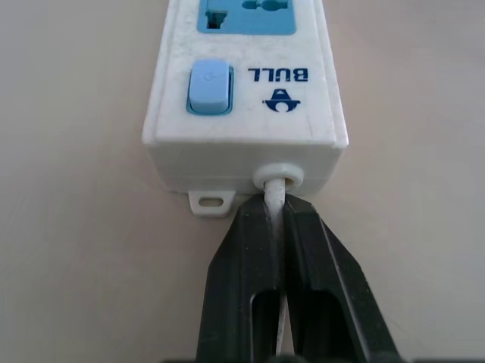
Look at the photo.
The blue switch — how wide is it in reality? In cm, please.
about 1.2 cm
